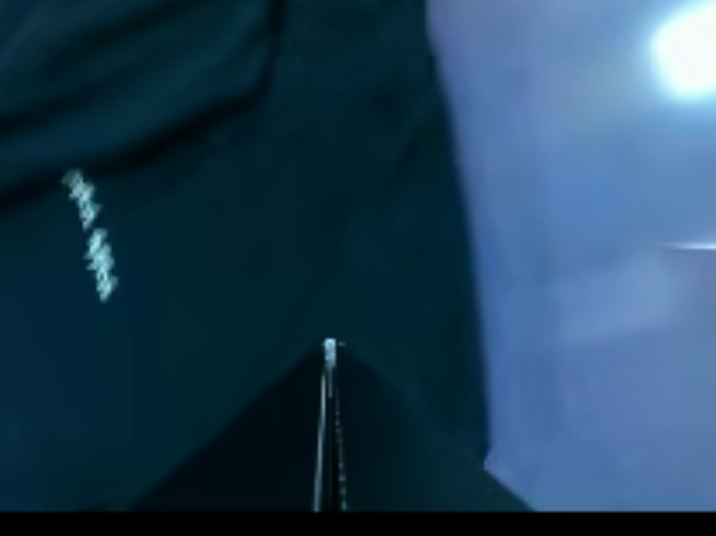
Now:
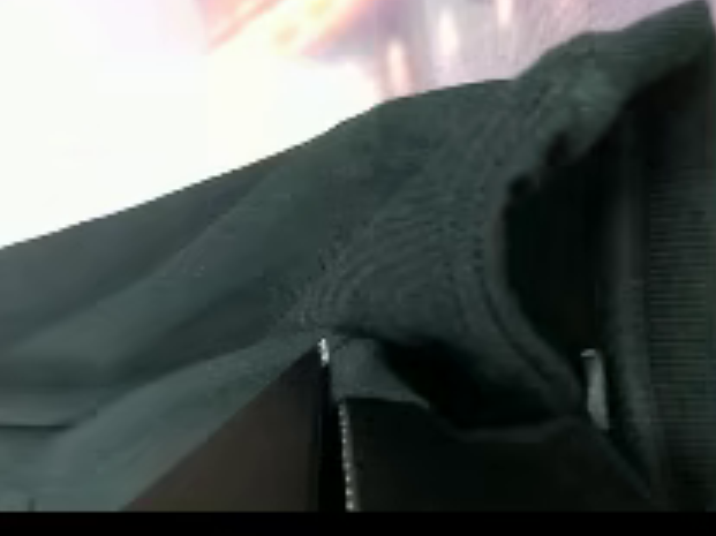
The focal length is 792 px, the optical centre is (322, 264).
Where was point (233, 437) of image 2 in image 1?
on the gripper
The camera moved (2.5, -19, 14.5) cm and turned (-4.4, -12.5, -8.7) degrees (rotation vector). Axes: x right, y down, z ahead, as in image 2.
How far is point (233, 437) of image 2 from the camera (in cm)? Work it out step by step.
In image 1: it moves with the camera, so can't triangulate
Depth by eye ≈ 14.6 cm
